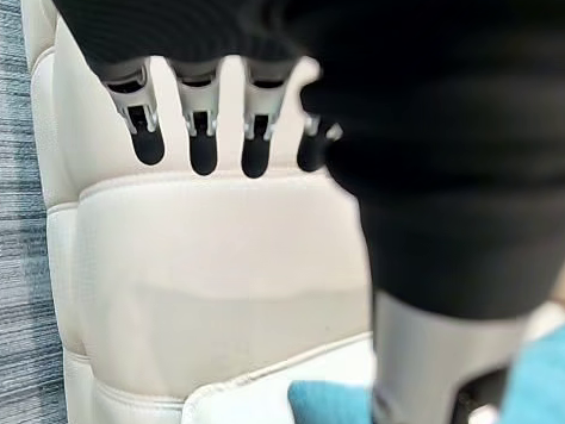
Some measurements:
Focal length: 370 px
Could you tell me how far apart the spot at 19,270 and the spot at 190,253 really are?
15.5 inches
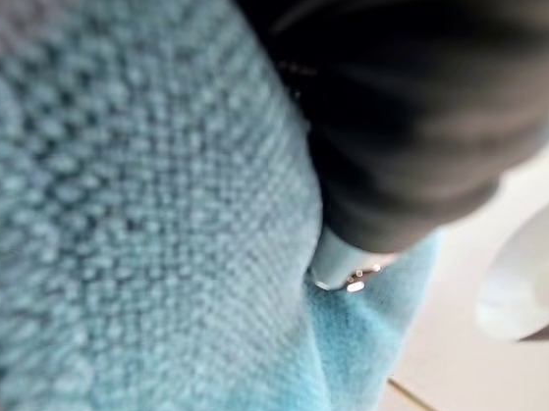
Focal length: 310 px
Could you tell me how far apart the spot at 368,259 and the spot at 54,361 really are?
2.6 inches
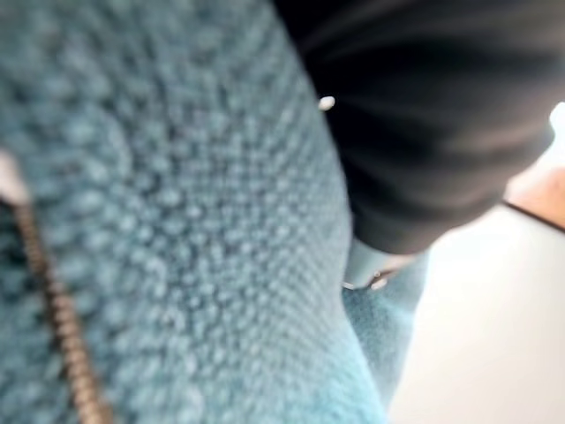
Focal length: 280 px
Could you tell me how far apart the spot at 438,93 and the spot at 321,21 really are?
0.9 inches
